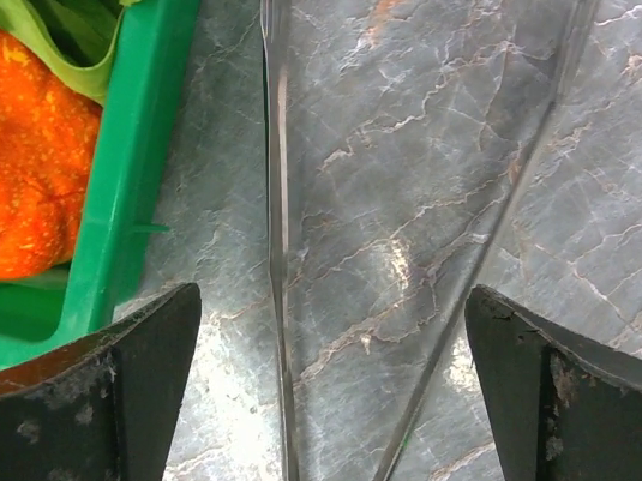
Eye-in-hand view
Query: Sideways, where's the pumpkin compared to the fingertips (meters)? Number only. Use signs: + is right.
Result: -0.092
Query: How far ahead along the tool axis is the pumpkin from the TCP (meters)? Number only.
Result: 0.034
